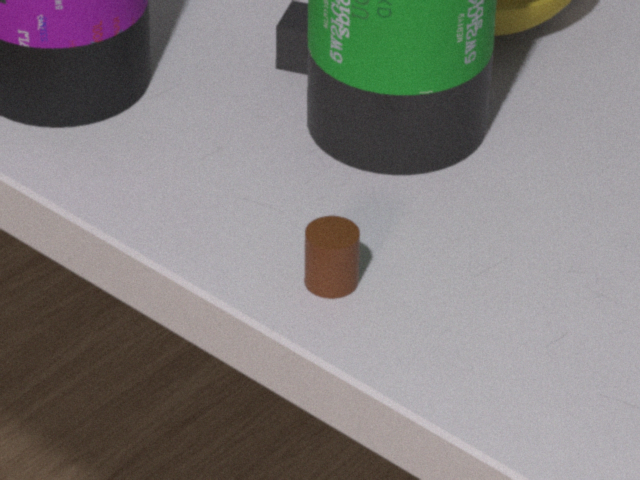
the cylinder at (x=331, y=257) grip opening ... 20 mm
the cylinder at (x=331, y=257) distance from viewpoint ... 957 mm
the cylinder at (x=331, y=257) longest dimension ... 31 mm
